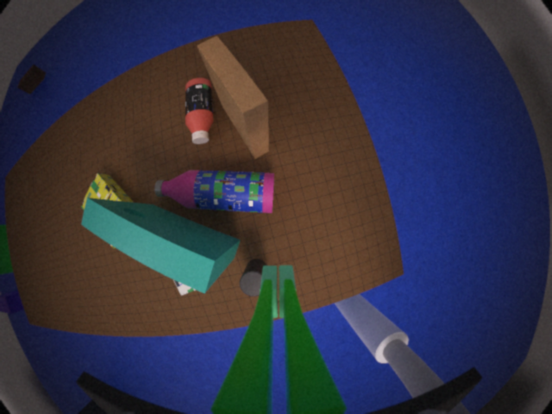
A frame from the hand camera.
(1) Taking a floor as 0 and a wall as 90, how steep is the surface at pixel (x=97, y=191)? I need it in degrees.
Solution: 0°
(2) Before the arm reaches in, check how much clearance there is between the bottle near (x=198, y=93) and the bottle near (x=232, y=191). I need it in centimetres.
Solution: 5.5 cm
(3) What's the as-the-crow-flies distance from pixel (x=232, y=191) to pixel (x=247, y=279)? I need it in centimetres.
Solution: 13.0 cm
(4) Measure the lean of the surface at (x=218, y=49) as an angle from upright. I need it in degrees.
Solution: 90°
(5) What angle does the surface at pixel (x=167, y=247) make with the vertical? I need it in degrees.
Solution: 90°
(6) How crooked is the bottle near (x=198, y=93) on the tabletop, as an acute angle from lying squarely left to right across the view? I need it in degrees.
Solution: 81°
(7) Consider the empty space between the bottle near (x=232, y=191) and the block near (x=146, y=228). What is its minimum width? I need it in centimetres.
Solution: 2.2 cm
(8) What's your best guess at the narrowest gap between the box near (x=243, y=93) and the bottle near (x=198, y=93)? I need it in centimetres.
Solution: 1.6 cm
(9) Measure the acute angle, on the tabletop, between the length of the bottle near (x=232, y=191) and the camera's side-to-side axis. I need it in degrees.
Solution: 3°
